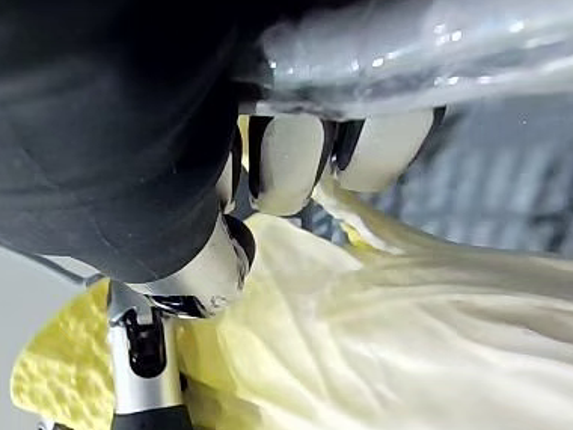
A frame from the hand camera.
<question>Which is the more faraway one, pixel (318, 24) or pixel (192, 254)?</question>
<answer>It would be pixel (192, 254).</answer>
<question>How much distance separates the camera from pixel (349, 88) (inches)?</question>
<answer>2.7 in, roughly.</answer>
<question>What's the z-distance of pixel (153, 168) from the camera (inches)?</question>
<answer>Pixel (153, 168) sits about 2.4 in away.</answer>
